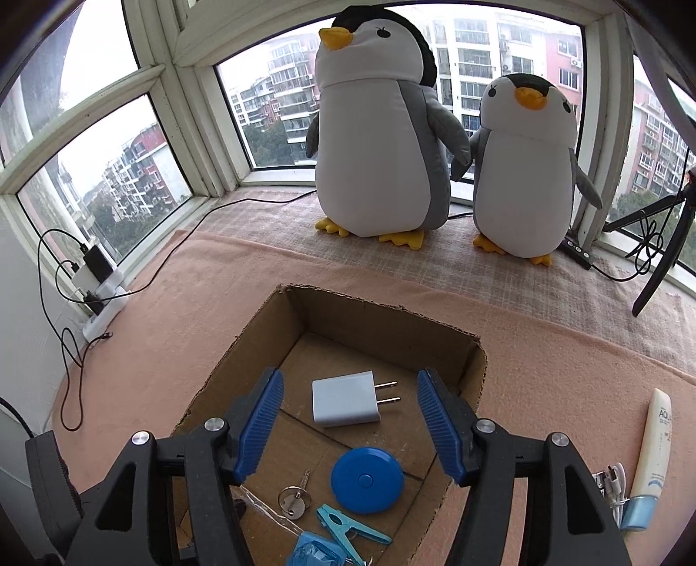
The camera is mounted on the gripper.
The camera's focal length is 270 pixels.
pixel (514, 144) distance from lens: 19 cm
depth to pixel (466, 360): 17 cm
pixel (156, 154) depth from viewpoint: 42 cm
pixel (406, 77) camera distance: 19 cm
estimated depth of pixel (320, 146): 29 cm
